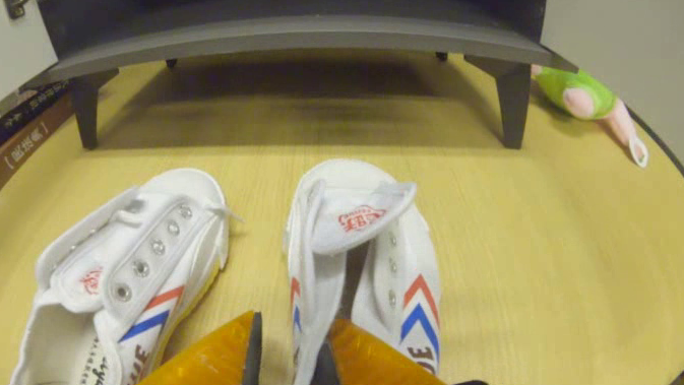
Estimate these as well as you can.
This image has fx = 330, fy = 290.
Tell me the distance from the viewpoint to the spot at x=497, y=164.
Estimated at 298 millimeters.

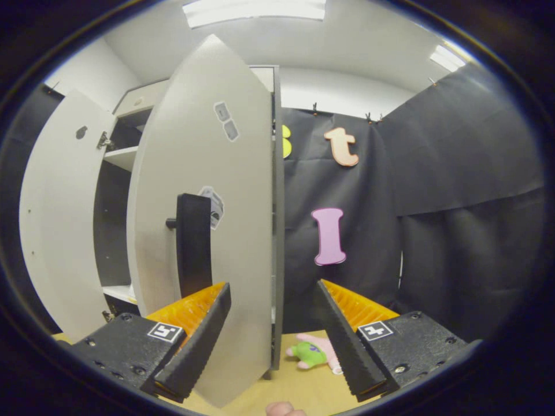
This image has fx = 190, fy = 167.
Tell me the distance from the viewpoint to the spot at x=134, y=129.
Estimated at 475 millimeters.

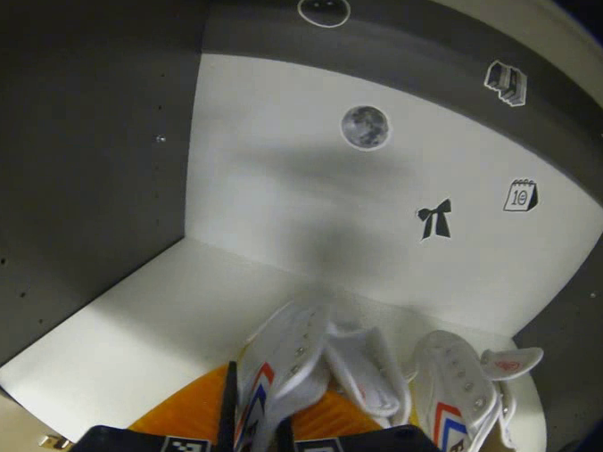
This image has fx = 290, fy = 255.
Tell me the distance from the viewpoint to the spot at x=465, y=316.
Estimated at 291 millimeters.

